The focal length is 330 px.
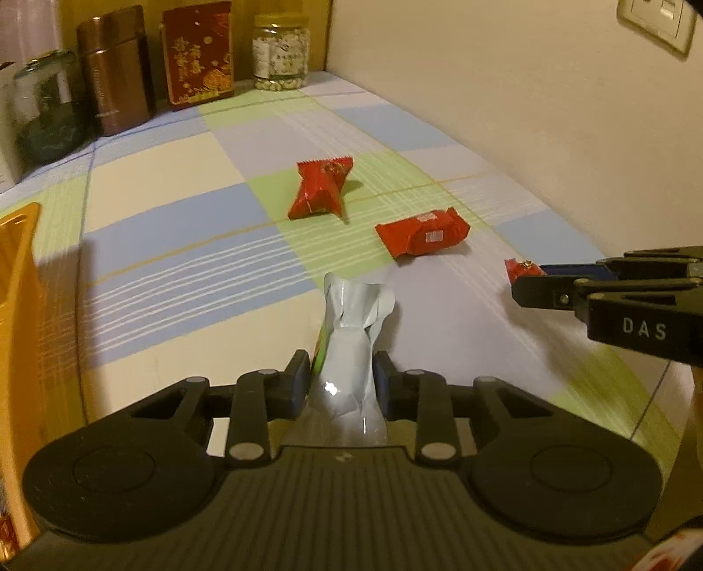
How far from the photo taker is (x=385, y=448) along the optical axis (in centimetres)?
6.2

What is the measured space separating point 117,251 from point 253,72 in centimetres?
43.2

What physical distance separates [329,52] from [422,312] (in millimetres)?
624

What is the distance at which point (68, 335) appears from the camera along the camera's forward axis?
0.560 ft

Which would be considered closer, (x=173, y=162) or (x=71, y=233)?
(x=71, y=233)

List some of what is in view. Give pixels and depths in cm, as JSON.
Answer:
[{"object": "silver-wrapped snack", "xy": [352, 334], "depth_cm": 15.3}]

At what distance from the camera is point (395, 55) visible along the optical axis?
447 mm

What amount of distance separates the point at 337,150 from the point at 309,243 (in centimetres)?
16.1

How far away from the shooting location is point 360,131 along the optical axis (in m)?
0.400

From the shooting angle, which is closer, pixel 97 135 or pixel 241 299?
pixel 241 299

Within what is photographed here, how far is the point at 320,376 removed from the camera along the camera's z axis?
138 millimetres

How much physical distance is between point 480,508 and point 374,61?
61.7 centimetres

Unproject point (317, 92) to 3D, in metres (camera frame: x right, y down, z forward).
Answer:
(-0.042, -0.316, 0.499)

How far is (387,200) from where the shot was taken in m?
0.297

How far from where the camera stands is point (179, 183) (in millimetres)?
293

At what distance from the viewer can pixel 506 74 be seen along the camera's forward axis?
1.013 feet

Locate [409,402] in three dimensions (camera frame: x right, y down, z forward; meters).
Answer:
(0.021, 0.039, 0.095)
